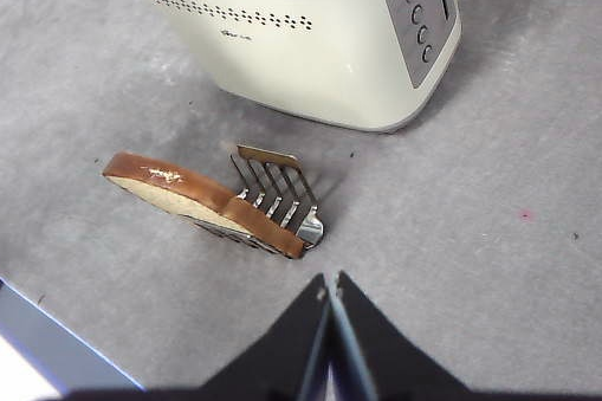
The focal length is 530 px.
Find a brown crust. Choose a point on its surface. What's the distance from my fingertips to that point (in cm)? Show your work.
Where the fingertips would meet: at (335, 311), depth ≈ 12.3 cm
Brown crust: at (162, 174), depth ≈ 34.9 cm
Forward = object depth - fingertip depth = 34.9 - 12.3 = 22.6 cm
Right of the fingertips ≈ -11.1 cm
Down from the fingertips ≈ -3.6 cm
Distance = √(forward² + right² + down²) = √(22.6² + (-11.1)² + (-3.6)²) = 25.4 cm
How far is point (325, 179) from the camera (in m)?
0.478
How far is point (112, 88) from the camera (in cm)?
64.9
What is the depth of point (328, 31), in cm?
36.5
